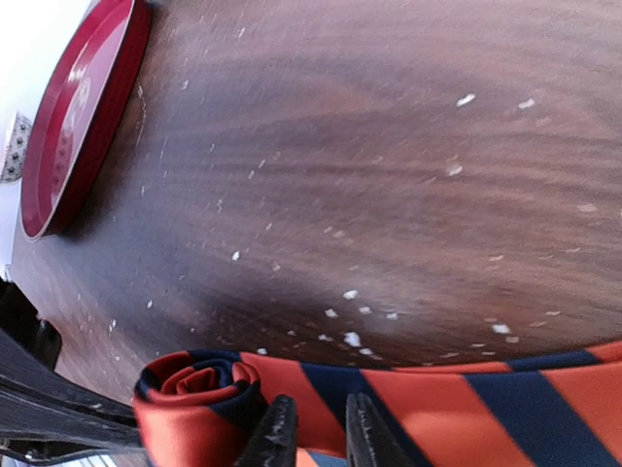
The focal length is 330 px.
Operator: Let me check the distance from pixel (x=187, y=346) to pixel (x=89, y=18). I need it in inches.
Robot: My estimate is 16.9 in.
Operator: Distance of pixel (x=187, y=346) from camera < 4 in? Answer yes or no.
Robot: No.
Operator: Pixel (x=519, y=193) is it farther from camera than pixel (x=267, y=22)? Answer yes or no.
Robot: No.
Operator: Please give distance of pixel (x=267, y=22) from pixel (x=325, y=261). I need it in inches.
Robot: 5.1 in or so.
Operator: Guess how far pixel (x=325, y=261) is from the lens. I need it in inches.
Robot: 4.6 in.
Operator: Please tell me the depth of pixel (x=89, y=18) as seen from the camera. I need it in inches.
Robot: 11.6 in, roughly.
